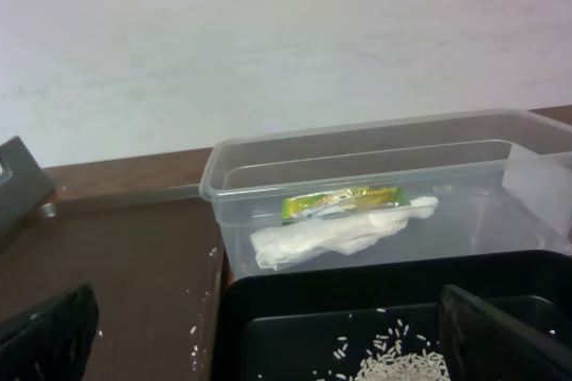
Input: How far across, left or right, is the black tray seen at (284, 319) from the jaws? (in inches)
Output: right 0.7 in
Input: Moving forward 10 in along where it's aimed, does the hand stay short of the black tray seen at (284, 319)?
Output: no
